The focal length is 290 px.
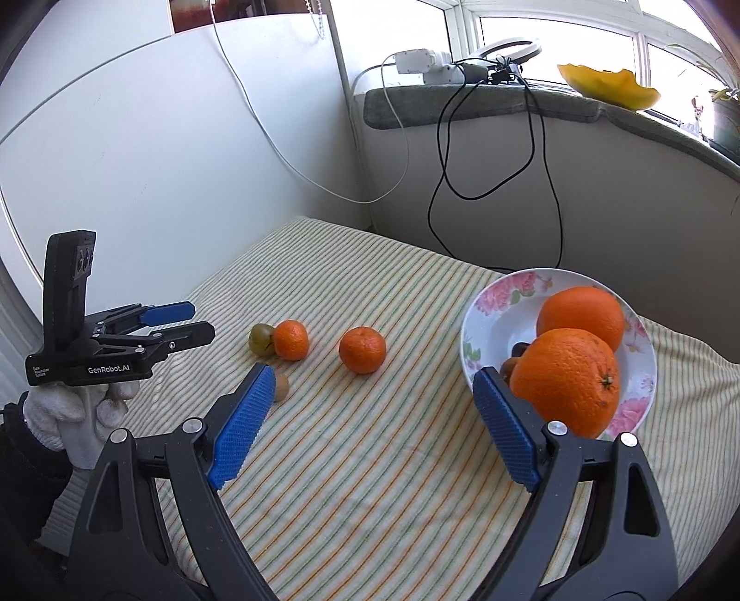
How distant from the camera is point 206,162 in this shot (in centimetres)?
33.8

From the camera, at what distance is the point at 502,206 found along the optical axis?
43.6 cm

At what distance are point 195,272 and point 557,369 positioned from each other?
0.461m

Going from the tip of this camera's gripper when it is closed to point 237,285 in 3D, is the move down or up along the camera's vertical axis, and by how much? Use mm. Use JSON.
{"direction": "up", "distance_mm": 46}

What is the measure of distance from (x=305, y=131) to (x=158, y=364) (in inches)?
17.59

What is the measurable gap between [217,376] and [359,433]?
0.525ft

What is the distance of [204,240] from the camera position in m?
0.380

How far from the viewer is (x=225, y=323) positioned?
1.027 ft

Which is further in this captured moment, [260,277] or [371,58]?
[371,58]

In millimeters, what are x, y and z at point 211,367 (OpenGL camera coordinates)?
(-170, -80, -260)

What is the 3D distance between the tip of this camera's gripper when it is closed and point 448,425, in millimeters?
100

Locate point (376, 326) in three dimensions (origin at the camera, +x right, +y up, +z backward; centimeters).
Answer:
(0.4, -3.2, -27.1)

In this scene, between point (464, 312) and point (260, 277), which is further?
point (260, 277)

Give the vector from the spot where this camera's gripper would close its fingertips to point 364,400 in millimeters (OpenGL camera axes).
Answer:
(-7, -50, -87)

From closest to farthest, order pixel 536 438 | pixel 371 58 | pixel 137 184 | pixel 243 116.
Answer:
pixel 536 438, pixel 137 184, pixel 243 116, pixel 371 58

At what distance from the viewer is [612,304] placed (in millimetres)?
153

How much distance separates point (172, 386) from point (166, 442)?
0.254 meters

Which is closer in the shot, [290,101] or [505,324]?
[505,324]

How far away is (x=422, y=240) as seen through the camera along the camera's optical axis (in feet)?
1.972

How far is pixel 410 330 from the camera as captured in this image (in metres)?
0.260

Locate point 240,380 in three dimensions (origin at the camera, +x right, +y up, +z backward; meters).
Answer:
(-0.128, -0.085, -0.246)

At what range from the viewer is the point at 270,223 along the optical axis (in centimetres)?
46.6

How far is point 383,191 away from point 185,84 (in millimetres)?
444

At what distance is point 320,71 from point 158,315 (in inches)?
19.47

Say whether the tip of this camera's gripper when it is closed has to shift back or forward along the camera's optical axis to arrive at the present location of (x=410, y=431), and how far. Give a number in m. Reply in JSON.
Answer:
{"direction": "forward", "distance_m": 0.061}

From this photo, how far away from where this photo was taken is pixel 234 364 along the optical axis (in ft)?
0.857

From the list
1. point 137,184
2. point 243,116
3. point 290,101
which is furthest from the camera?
point 290,101
